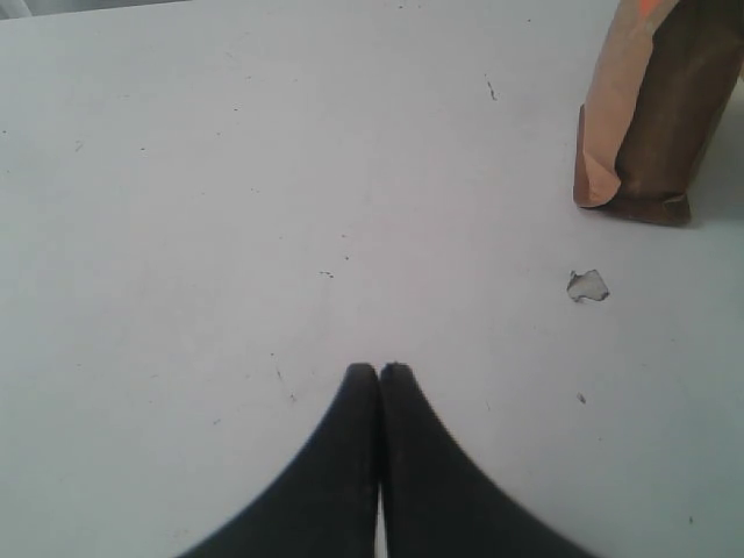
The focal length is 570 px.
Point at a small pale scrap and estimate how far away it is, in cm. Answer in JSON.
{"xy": [587, 285], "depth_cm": 29.6}
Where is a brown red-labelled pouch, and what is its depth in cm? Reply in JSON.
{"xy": [651, 116], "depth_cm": 28.8}
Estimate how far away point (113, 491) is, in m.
0.232
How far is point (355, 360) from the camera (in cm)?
27.1
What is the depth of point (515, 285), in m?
0.299
